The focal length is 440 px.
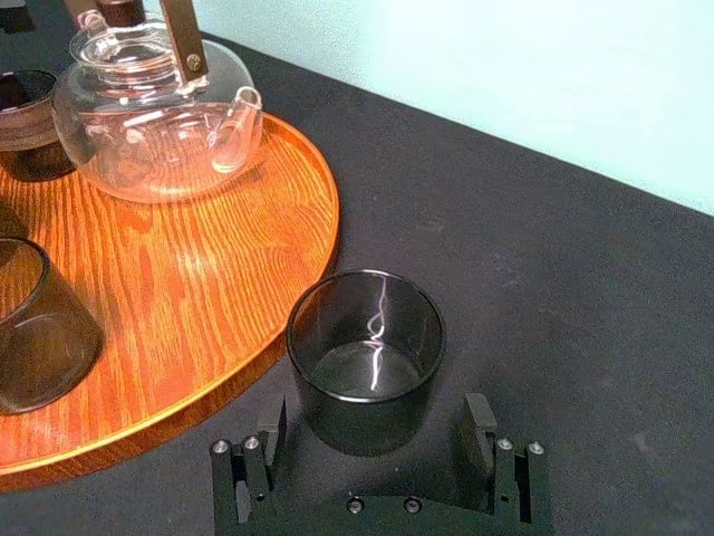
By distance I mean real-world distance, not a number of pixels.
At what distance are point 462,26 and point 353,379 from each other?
29.9 centimetres

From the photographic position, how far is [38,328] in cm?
19.3

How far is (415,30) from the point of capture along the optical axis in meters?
0.38

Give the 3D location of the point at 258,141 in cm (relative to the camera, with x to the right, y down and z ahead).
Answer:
(-7.3, -9.6, 31.6)

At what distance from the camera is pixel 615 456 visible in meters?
0.20

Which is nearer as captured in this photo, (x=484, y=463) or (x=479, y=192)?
(x=484, y=463)

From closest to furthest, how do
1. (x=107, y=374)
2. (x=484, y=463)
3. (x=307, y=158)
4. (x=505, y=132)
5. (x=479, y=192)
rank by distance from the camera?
(x=484, y=463)
(x=107, y=374)
(x=479, y=192)
(x=307, y=158)
(x=505, y=132)

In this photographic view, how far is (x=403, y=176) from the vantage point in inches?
13.57

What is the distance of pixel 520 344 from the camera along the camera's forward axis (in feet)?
0.79

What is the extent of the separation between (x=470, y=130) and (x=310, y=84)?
18.0 cm

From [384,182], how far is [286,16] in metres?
0.26

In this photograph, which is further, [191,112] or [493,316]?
[191,112]

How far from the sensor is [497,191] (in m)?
0.33

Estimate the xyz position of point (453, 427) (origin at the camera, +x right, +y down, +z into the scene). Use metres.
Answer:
(0.045, 0.073, 0.210)

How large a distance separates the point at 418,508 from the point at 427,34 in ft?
1.24

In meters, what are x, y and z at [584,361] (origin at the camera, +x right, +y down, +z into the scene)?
(0.119, 0.046, 0.232)

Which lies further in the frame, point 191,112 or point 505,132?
point 505,132

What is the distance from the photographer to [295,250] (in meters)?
0.29

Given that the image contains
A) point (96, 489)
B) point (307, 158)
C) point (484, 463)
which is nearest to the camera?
point (484, 463)

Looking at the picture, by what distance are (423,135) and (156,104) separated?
0.21m

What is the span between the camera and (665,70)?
0.29 m

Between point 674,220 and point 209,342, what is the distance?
31.8 centimetres

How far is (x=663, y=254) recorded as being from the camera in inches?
11.14
